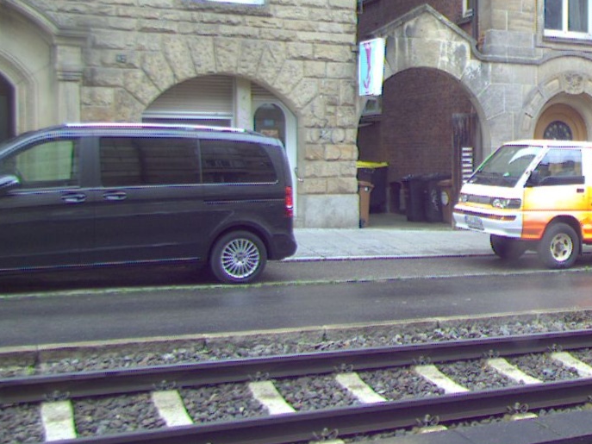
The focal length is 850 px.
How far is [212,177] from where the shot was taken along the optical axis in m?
10.9

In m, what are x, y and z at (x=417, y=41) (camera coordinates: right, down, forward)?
(2.39, -3.44, 16.78)

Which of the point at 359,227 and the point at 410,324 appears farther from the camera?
the point at 359,227

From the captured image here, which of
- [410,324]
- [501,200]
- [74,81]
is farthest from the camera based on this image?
[74,81]

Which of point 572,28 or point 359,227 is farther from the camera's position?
point 572,28

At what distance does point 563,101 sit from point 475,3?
3061mm

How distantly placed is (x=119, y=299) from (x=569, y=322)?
517 cm

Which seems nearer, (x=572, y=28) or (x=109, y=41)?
(x=109, y=41)

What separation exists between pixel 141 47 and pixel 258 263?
15.8 ft

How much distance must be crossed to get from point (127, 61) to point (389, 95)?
8.62 m

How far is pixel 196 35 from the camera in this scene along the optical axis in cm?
1553

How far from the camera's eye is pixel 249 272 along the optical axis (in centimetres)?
1141

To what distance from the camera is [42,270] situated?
11.8m

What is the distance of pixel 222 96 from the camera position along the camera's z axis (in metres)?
16.3

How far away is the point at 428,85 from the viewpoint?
19873mm

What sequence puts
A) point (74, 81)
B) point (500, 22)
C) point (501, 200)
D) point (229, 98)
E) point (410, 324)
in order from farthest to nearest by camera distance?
point (500, 22) → point (229, 98) → point (74, 81) → point (501, 200) → point (410, 324)

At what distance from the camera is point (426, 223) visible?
1684 cm

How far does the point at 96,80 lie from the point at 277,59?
120 inches

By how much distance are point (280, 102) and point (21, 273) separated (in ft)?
21.6

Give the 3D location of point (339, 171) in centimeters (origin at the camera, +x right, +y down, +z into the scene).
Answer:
(85, -92, 1657)

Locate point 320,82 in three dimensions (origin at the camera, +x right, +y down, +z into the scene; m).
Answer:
(0.48, -2.52, 16.24)

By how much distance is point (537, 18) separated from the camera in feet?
57.7

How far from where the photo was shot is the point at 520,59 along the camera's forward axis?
17551 millimetres
